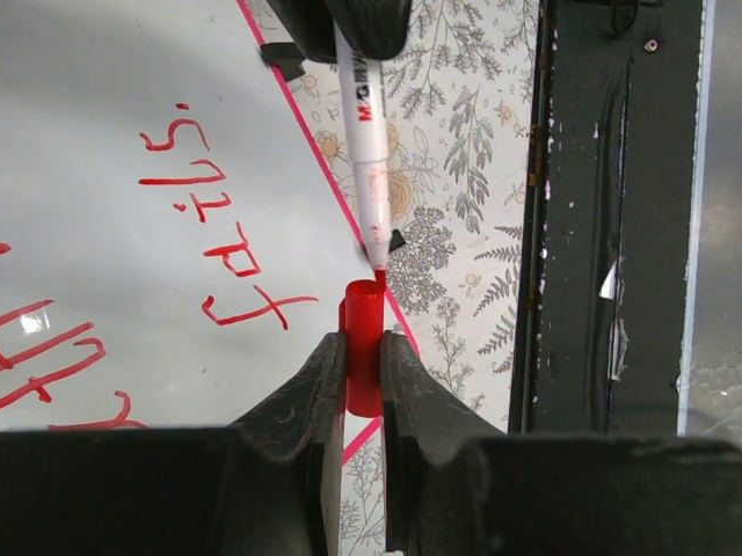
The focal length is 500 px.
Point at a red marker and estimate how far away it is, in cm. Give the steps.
Pixel: (365, 292)
Endpoints: (363, 280), (363, 416)
Size in the image = 416 - 280 = 136 px
True size ≈ 3.8 cm
Depth = focal length * true size / size in the image = 500 * 3.8 / 136 = 14.0 cm
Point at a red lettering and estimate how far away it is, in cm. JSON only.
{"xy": [274, 306], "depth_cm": 27.4}
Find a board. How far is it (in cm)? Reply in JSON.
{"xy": [123, 261], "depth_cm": 22.2}
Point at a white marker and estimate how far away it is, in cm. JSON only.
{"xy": [362, 92], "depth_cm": 11.3}
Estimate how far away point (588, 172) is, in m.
0.39
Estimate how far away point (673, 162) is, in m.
0.39
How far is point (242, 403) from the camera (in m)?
0.24
